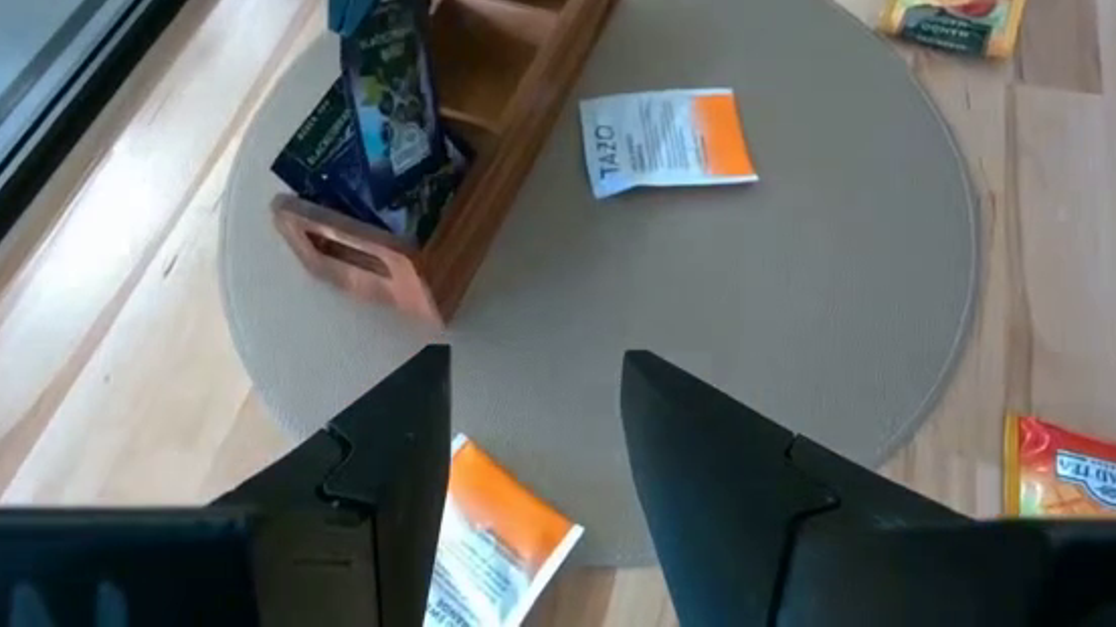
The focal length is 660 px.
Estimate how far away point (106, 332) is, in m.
0.33
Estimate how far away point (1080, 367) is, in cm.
26.7
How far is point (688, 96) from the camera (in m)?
0.35
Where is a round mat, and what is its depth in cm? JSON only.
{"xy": [809, 284], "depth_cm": 29.8}
